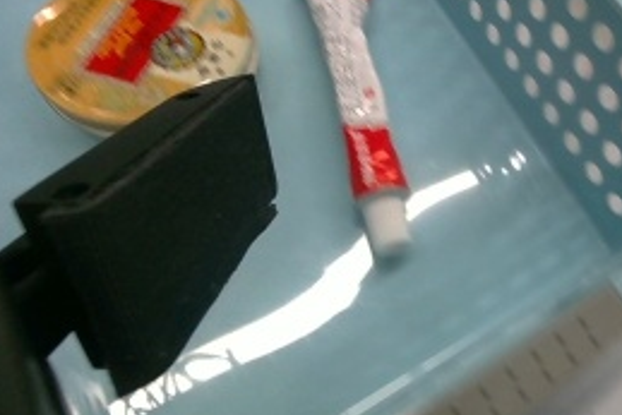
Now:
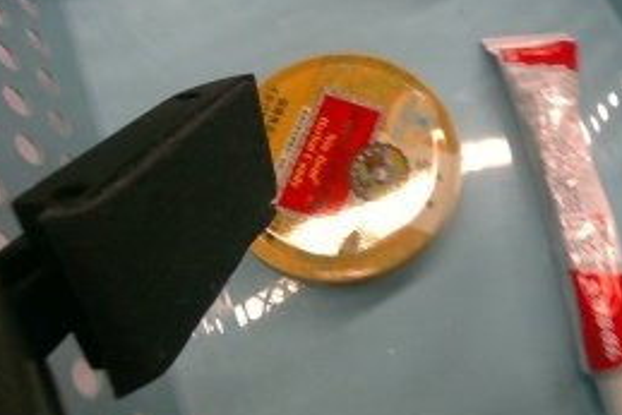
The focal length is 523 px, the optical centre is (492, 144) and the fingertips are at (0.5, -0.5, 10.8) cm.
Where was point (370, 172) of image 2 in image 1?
[170, 48]
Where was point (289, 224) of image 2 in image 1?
[92, 84]
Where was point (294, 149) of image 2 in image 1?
[101, 30]
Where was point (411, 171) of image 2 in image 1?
[207, 49]
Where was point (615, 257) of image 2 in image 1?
[380, 117]
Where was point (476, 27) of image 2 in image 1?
out of view
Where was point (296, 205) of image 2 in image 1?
[100, 70]
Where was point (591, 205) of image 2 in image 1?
[365, 82]
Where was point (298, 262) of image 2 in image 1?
[98, 112]
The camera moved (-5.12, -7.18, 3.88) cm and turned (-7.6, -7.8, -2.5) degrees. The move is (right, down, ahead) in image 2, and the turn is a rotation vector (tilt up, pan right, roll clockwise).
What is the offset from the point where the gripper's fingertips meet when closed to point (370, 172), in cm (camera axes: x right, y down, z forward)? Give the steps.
Same point in image 1: (170, 48)
Lens distortion: small
With the camera's turn undone = (170, 48) rotated by (7.6, 7.8, 2.5) degrees = (258, -29)
Shift in y = -29 - 172 = -201 px
Pixels from centre = -29 - 144 = -173 px
Depth = (focal length * move down - pixels from centre * move ahead) / shift = (523 * (-7.18) - (-173) * 3.88) / (-201) = (-3755.14 - (-671.24)) / (-201) = -3083.9 / (-201) = 15.3 cm
Right of the camera = (x - centre x) * depth / focal length = (370 - 492) * 15.3 / 523 = -3.6 cm
Down from the camera = (y - centre y) * depth / focal length = (172 - 144) * 15.3 / 523 = 0.8 cm
From the fingertips = (right, down, depth) - fingertips = (-3.6, 0.8, 15.3) - (0.5, -0.5, 10.8) = (-4.1, 1.3, 4.5) cm
Between the fingers? no
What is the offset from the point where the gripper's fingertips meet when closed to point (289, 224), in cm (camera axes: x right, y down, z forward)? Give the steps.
Same point in image 1: (92, 84)
Lens distortion: small
With the camera's turn undone = (92, 84) rotated by (7.6, 7.8, 2.5) degrees = (191, 6)
Shift in y = 6 - 224 = -218 px
Pixels from centre = 6 - 144 = -138 px
Depth = (focal length * move down - pixels from centre * move ahead) / shift = (523 * (-7.18) - (-138) * 3.88) / (-218) = (-3755.14 - (-535.44)) / (-218) = -3219.7 / (-218) = 14.8 cm
Right of the camera = (x - centre x) * depth / focal length = (289 - 492) * 14.8 / 523 = -5.7 cm
Down from the camera = (y - centre y) * depth / focal length = (224 - 144) * 14.8 / 523 = 2.3 cm
From the fingertips = (right, down, depth) - fingertips = (-5.7, 2.3, 14.8) - (0.5, -0.5, 10.8) = (-6.2, 2.8, 4.0) cm
Between the fingers? no
